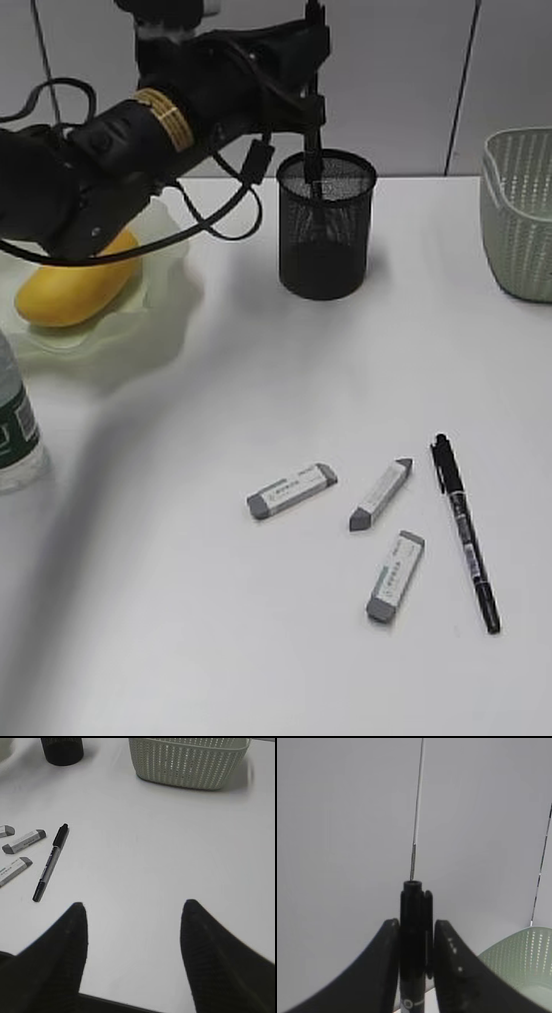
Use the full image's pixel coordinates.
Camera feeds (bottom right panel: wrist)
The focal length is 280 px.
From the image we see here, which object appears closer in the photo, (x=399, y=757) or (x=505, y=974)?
(x=399, y=757)

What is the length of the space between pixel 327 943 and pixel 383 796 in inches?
6.17

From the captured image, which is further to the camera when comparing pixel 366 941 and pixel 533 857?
pixel 533 857

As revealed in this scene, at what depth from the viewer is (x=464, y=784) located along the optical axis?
36.9 centimetres

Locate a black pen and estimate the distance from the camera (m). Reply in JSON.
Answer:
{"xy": [414, 950], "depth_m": 0.109}

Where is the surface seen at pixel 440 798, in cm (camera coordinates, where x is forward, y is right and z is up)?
(34.3, 3.2, 9.5)

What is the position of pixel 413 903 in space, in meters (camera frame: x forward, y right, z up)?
(0.107, 0.000, -0.011)

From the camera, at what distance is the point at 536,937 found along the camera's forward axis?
423mm

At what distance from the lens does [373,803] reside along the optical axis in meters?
0.281

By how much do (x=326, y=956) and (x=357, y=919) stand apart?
45 mm

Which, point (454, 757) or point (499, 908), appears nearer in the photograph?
point (454, 757)

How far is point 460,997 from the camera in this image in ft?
0.222

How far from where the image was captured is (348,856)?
0.907ft

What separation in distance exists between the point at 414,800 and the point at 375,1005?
27.8 cm

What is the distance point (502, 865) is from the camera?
490 millimetres

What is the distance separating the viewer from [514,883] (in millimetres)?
540

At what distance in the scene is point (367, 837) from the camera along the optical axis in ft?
0.938

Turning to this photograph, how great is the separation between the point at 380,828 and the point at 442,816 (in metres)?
0.095
